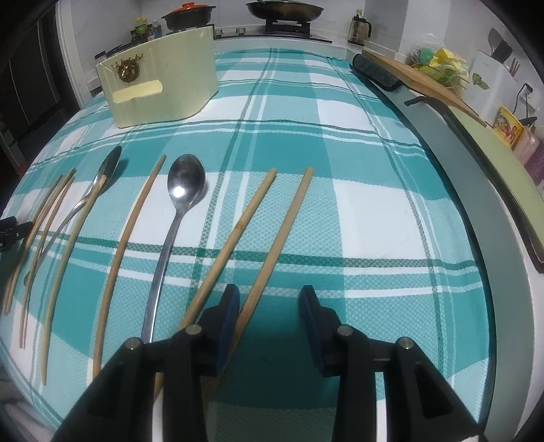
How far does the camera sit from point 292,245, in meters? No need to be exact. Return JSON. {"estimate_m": 0.14}
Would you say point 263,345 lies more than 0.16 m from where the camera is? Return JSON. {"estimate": false}
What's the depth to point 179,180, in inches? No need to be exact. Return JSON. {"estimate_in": 6}
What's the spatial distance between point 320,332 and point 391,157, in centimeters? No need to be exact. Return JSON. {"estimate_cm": 21}
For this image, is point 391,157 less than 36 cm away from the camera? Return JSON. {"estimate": true}
